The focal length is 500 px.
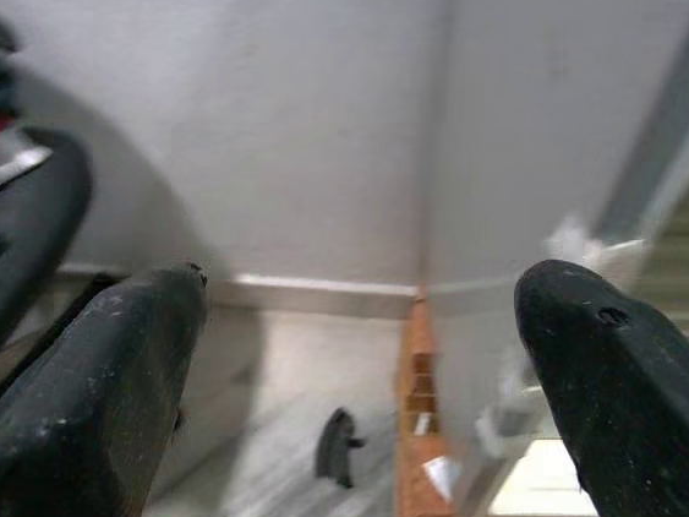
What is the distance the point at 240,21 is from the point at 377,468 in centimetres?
67.7

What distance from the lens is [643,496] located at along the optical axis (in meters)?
0.066

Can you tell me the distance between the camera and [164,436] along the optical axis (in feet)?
0.269

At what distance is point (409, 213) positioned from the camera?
2.637 feet

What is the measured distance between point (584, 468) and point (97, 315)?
78 mm

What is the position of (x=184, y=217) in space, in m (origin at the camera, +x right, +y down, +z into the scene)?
(-0.277, -0.071, 0.846)

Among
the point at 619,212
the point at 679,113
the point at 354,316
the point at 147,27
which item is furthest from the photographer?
the point at 354,316

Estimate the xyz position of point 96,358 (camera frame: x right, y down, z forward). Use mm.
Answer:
(-32, 13, 62)

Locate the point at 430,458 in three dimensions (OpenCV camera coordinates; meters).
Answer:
(0.102, 0.239, 0.588)

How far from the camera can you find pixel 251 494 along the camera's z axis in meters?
0.768

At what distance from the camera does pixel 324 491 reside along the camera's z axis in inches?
30.15

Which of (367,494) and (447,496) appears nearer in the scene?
(447,496)

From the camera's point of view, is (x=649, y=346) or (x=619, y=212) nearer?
(x=649, y=346)

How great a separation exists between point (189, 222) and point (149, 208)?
6.9 cm

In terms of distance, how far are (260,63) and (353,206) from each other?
26.9 centimetres

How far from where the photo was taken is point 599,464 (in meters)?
0.075

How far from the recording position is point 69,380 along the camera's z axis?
58mm

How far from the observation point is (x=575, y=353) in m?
0.080

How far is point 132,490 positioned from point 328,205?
74.7 centimetres

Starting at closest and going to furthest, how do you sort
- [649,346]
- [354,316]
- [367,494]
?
[649,346]
[367,494]
[354,316]

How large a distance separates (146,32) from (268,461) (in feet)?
2.159

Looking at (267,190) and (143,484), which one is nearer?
(143,484)

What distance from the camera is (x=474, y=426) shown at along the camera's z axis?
41.2cm
